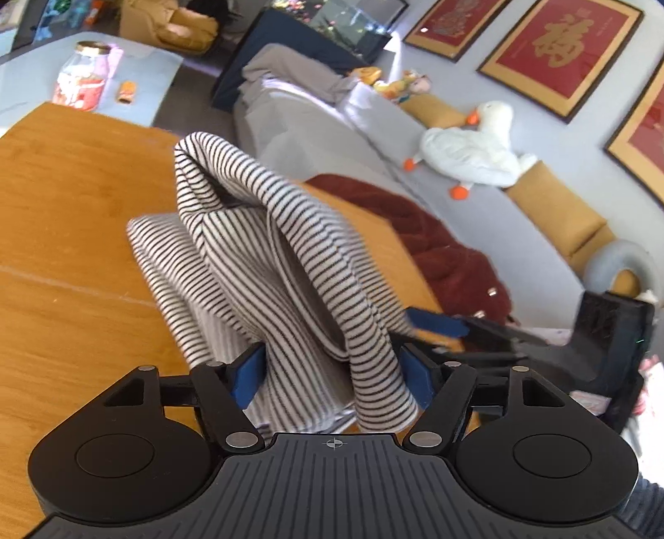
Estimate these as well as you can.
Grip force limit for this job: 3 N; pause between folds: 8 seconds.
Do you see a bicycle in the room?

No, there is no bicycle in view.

Report the depth value at pixel 448,60. (Unit: meters) Just the number.

1.6

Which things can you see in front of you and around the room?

I can see striped fabric, a wooden surface, a sofa with cushions, a white plush bird, a lidded jar, framed red-and-gold wall art and black grippers.

What's the camera's distance to pixel 480,53? (Unit: meters) Just the number.

1.4

In terms of distance to the camera, which is greater: pixel 475,60 or pixel 122,235?

pixel 475,60

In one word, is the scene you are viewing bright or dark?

Bright

Which has more distance from the camera: the point at 74,232 or pixel 475,96?

pixel 475,96

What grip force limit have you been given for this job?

3 N

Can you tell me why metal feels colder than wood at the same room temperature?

Metal conducts heat away from the skin faster than wood does.

